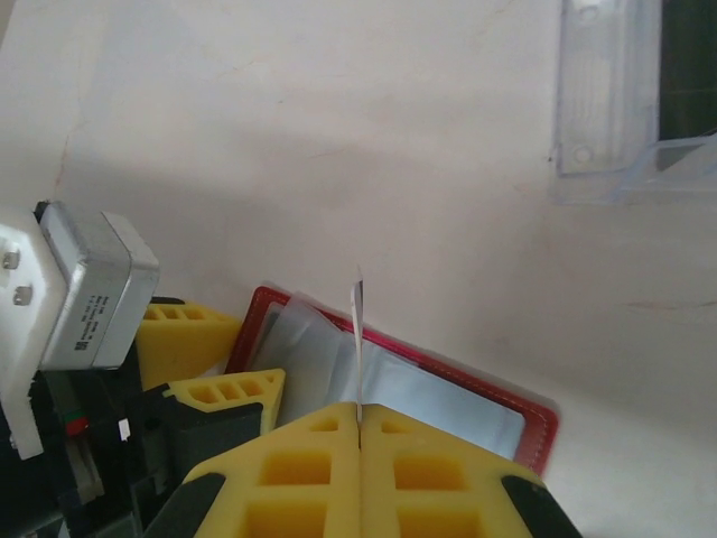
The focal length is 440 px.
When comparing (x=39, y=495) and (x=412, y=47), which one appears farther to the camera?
(x=412, y=47)

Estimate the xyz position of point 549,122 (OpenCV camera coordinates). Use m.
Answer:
(0.081, -0.061, 0.183)

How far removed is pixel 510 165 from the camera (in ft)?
0.617

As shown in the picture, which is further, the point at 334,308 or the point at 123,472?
the point at 334,308

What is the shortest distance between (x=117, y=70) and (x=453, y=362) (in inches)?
13.85

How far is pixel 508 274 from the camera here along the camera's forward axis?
0.182m

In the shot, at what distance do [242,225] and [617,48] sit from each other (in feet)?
0.659

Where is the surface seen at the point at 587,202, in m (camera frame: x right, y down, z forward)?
(0.090, -0.026, 0.171)

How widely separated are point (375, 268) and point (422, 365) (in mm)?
51

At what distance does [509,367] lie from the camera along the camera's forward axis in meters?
0.176

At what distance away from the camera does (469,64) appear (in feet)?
0.670

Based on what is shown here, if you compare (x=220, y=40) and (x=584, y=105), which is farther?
(x=220, y=40)

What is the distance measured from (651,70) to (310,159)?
15.8cm

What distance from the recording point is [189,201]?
0.935ft

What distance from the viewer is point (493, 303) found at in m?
0.183

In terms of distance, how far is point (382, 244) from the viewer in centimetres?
21.2

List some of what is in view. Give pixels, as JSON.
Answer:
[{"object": "dark card", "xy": [689, 67]}, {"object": "thin credit card", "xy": [356, 330]}, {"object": "clear plastic tray", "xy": [605, 101]}]

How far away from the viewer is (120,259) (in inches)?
5.03
